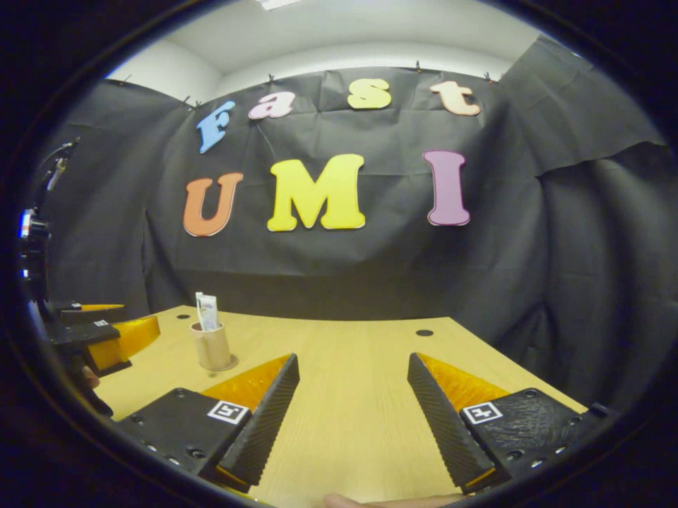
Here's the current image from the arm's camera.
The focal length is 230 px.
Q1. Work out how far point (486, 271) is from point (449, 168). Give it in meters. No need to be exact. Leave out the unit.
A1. 0.42

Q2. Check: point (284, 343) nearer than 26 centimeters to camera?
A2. No.

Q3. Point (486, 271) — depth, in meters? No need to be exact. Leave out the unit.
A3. 0.65

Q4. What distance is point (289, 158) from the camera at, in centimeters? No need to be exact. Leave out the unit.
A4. 80

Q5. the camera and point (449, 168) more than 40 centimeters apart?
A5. Yes.

